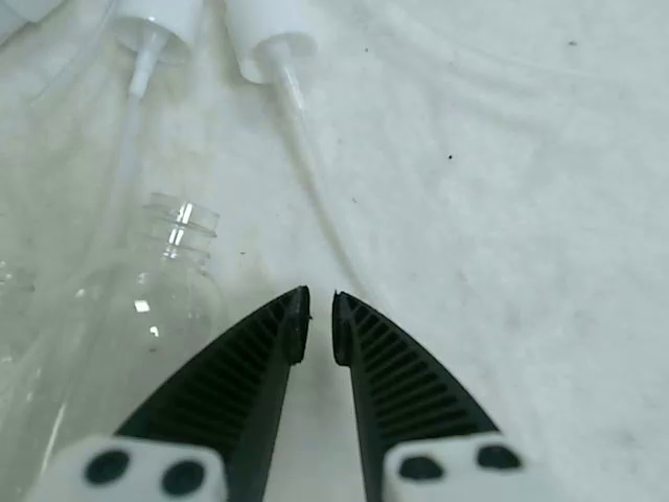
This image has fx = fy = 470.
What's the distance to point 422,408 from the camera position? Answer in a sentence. In camera coordinates, point 422,408 has a depth of 9.1 cm.
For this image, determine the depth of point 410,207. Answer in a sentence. In this image, the depth of point 410,207 is roughly 16.1 cm.
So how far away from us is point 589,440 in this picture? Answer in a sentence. From the viewpoint of this photo, point 589,440 is 14.9 cm away.
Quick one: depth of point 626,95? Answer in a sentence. The z-distance from the camera to point 626,95 is 16.3 cm.
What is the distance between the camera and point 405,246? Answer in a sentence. From the lens, point 405,246 is about 15.9 cm away.
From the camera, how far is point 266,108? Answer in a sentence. Point 266,108 appears at a camera distance of 16.6 cm.
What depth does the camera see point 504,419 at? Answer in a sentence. Judging by eye, point 504,419 is 15.0 cm from the camera.
